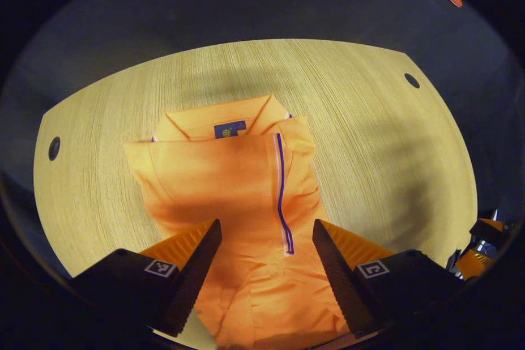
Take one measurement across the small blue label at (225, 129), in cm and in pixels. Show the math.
Physical size ≈ 4.1 cm
Endpoints: (215, 132), (246, 126)
Apparent size = sqrt((246 - 215)^2 + (132 - 126)^2) = 32 px
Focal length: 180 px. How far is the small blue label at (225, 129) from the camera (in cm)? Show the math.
Depth = focal length * physical size / apparent size = 180 * 4.1 / 32 = 23.1 cm
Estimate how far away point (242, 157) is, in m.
0.20
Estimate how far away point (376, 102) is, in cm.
28.7
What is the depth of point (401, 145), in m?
0.26
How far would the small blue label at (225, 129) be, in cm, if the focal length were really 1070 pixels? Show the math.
Depth = focal length * physical size / apparent size = 1070 * 4.1 / 32 = 137.1 cm
